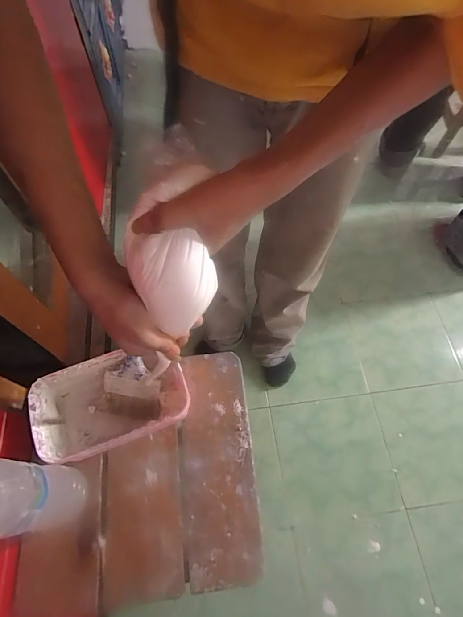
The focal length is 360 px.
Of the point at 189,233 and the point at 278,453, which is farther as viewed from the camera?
the point at 278,453

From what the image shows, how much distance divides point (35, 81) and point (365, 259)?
1133 mm

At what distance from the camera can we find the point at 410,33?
28.8 cm

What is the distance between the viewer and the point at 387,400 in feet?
3.385

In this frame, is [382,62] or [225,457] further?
[225,457]

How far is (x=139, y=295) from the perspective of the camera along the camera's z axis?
1.130 feet

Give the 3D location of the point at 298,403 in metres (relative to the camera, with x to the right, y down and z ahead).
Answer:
(0.191, 0.271, 1.016)

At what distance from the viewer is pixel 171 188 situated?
0.310 m

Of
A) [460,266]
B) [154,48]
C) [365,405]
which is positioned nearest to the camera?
[365,405]

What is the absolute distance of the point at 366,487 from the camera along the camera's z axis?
0.936 metres

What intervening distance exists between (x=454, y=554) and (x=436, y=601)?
4.40 inches

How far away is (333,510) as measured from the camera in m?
0.912

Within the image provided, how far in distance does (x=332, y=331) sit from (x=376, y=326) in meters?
0.143

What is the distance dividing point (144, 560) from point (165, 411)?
17.5 cm

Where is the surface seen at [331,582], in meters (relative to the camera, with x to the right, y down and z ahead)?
(0.238, 0.656, 0.848)

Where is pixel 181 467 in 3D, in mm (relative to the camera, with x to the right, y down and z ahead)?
(-68, 216, 480)

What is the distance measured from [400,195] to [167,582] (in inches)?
68.67

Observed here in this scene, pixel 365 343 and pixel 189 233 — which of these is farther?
pixel 365 343

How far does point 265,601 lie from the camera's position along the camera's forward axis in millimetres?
823

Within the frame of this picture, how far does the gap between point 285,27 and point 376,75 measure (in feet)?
0.510

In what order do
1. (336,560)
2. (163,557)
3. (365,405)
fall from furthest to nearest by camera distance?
(365,405), (336,560), (163,557)

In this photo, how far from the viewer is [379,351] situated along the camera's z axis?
1096mm

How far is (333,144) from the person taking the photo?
0.993ft
